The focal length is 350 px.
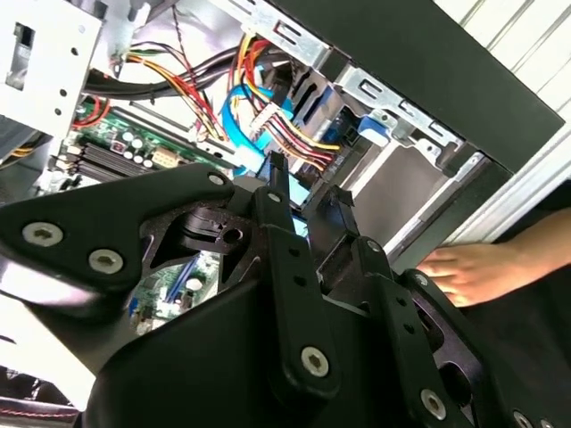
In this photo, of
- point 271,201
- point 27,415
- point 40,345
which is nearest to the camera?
point 40,345

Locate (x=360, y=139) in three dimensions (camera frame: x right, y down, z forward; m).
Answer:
(0.044, -0.041, 0.201)

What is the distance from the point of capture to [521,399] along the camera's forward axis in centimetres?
8.3

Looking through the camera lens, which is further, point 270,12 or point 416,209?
point 416,209

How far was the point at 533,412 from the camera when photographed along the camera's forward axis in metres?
0.081

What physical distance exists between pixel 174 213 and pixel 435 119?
0.488 ft

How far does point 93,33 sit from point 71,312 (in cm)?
13.2

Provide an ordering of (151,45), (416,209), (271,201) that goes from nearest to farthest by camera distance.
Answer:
(271,201), (416,209), (151,45)

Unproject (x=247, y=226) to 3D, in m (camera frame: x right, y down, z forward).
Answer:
(-0.011, 0.004, 0.111)

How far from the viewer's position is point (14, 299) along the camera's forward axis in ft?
0.200

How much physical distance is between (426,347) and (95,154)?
0.329 m

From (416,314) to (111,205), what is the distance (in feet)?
0.260

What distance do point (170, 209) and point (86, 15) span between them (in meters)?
0.110

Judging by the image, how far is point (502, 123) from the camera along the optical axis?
7.21 inches

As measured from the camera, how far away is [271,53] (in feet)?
0.808

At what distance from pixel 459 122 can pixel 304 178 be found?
8.9cm

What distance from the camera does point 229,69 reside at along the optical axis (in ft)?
0.814

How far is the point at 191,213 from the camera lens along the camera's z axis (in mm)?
102

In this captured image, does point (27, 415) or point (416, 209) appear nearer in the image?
point (416, 209)

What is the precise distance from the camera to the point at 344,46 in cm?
15.3

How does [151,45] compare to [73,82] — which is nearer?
[73,82]

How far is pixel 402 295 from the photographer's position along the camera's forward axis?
0.320ft

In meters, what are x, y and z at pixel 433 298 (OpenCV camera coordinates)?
(0.047, 0.027, 0.110)
